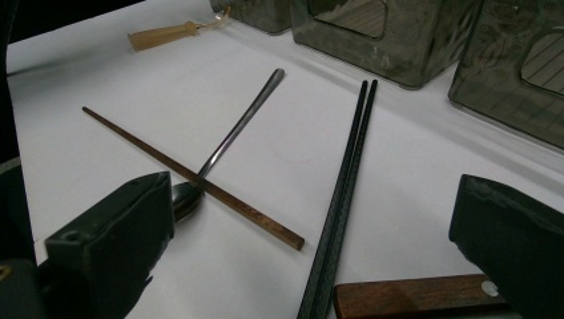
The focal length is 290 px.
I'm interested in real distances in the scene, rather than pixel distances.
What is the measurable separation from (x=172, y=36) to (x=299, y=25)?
16.8 cm

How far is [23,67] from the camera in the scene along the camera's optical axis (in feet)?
1.206

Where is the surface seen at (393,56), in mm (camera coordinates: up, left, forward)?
(78, -84, 218)

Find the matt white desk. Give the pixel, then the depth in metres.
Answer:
(100, 160), 0.221 metres

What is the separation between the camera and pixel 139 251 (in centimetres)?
6.6

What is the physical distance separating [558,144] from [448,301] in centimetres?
12.3

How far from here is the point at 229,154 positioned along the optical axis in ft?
0.667

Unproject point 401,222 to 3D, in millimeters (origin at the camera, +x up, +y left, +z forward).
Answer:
(-33, -62, 149)

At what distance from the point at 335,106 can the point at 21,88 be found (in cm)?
35.5

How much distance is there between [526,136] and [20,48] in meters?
0.600

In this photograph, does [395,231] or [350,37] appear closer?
[395,231]

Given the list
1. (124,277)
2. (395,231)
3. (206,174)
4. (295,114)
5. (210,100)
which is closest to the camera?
(124,277)

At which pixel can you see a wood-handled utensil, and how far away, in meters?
[413,295], 0.117 meters

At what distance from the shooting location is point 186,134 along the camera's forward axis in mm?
226

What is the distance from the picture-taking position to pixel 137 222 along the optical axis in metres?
0.066

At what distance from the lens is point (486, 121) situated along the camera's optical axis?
189mm

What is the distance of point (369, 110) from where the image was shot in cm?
21.0

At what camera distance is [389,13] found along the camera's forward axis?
0.661ft

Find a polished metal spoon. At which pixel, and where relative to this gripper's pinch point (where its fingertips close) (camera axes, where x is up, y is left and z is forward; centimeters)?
(233,132), offset (2.7, 4.5, 10.6)

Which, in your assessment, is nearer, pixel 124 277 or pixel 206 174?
pixel 124 277
